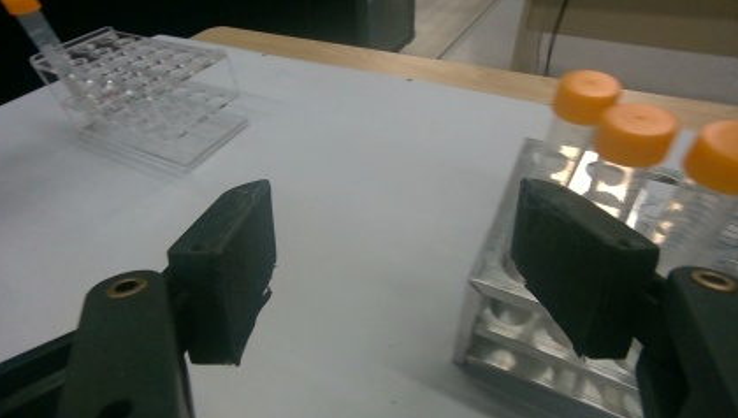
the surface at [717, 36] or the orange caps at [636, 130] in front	the orange caps at [636, 130]
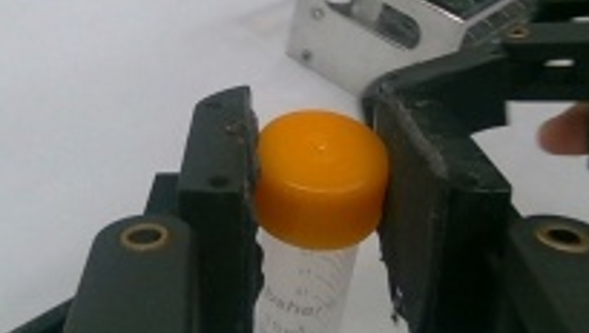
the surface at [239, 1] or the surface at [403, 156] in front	the surface at [403, 156]
